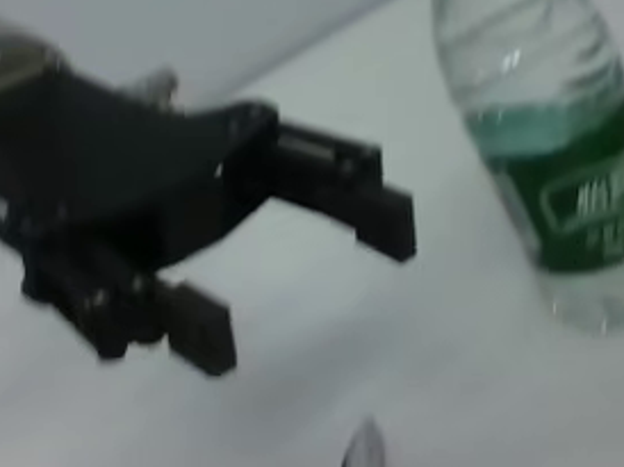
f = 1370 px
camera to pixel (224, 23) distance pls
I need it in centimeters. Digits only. 91.4
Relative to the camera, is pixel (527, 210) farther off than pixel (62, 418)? Nope.
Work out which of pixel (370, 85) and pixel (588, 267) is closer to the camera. pixel (588, 267)
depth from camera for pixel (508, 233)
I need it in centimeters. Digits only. 60.2
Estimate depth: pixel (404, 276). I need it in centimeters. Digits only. 61.0
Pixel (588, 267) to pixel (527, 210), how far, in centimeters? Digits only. 3.0
